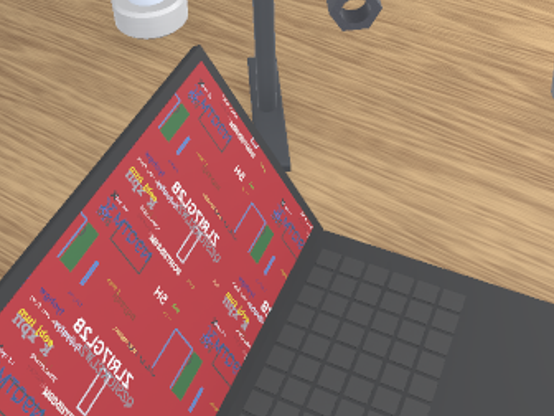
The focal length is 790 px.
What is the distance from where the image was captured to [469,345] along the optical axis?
1.905 feet

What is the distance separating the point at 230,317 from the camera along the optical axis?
0.556 m

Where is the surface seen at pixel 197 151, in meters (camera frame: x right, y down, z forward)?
(-0.056, -0.040, 0.547)

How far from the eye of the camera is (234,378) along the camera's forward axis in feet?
1.820

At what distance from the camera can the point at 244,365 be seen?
564 millimetres

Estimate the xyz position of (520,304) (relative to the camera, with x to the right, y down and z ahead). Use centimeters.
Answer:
(17.4, 6.8, 60.3)

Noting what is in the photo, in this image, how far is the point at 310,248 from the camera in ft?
2.090

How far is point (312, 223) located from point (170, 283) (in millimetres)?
163

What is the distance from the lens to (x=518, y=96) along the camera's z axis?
77.3 centimetres

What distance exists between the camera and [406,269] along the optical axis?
2.048 feet

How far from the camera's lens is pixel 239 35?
2.791 ft

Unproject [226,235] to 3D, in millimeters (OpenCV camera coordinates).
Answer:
(-36, 19, 562)

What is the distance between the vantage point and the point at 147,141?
511 mm
